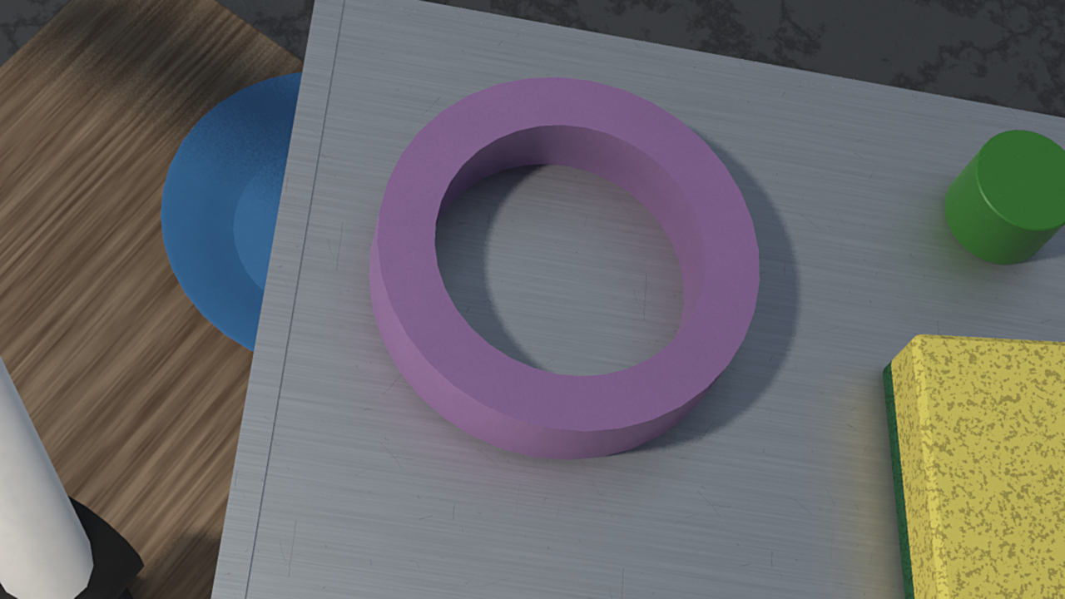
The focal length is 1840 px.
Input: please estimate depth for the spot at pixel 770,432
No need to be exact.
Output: 520 mm
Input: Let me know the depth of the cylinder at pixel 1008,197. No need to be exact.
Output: 536 mm
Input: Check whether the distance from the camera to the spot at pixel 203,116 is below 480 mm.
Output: no
